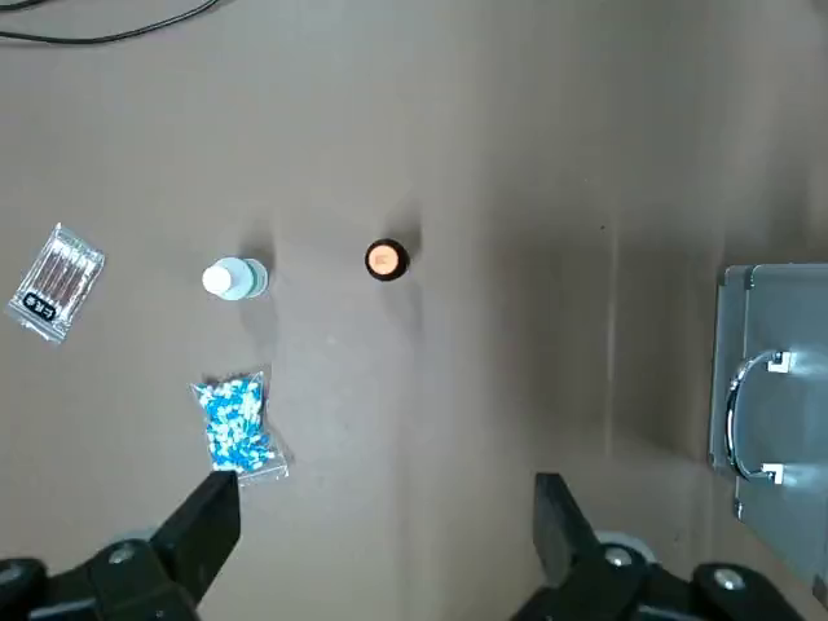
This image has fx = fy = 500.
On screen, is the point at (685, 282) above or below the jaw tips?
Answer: Above
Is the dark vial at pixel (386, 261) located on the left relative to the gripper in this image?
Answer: Yes
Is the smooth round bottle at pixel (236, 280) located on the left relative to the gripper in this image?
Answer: Yes
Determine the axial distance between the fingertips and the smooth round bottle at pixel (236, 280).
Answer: 37.6 centimeters
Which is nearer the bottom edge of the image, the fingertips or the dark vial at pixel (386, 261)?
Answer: The fingertips
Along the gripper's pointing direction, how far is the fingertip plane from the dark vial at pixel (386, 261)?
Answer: 36.5 centimeters
